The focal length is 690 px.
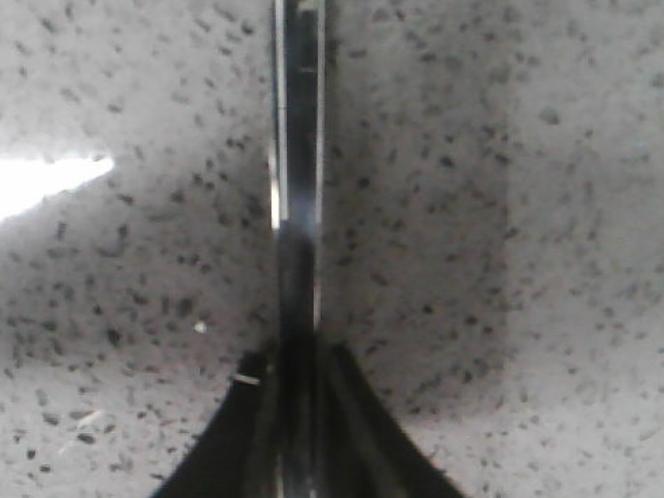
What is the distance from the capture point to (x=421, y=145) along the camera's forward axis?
0.378ft

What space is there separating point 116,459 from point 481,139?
8.6cm

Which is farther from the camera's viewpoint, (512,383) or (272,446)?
(512,383)

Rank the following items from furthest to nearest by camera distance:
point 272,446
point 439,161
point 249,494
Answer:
1. point 439,161
2. point 272,446
3. point 249,494

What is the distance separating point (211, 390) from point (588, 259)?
0.235 feet

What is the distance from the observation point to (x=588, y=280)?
0.429 ft

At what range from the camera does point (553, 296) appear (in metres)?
0.130

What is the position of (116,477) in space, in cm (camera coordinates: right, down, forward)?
(-4.0, 4.2, 12.8)

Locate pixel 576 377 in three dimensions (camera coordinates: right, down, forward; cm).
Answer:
(4.6, 2.4, 13.8)

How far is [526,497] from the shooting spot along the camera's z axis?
0.481ft

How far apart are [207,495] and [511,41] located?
3.21 inches

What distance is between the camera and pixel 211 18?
4.00 inches

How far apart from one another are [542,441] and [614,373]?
19mm

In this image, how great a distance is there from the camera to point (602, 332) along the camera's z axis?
0.444ft

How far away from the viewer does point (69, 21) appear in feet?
0.322

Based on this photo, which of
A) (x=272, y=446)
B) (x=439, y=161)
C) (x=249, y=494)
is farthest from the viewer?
(x=439, y=161)

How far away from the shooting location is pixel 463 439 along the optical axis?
0.139 metres

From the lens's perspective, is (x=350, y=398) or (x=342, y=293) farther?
(x=342, y=293)

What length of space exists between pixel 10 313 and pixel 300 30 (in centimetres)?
6.6

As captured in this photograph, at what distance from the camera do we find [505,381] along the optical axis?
0.135 meters

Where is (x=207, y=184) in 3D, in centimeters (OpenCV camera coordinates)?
(-2.0, -1.0, 11.1)

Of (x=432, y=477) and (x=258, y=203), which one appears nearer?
(x=432, y=477)
